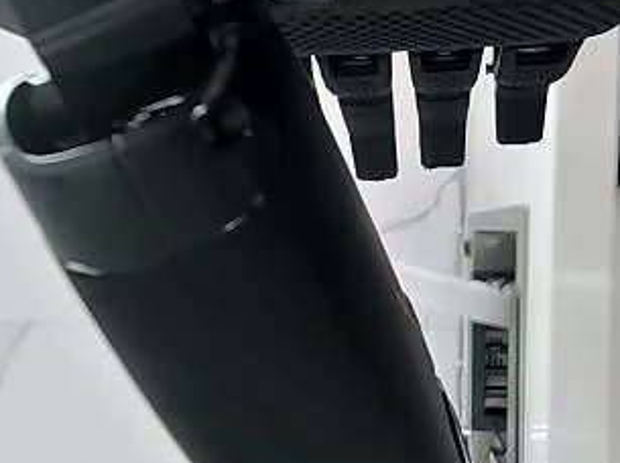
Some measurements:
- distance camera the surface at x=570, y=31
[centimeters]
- 8.6 centimeters
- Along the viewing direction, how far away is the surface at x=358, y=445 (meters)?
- 0.073 meters
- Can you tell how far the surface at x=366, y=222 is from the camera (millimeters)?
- 72 millimeters
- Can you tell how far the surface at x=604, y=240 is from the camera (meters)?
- 0.348 meters
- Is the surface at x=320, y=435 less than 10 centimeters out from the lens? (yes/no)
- yes
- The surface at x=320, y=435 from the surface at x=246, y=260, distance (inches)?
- 1.0 inches
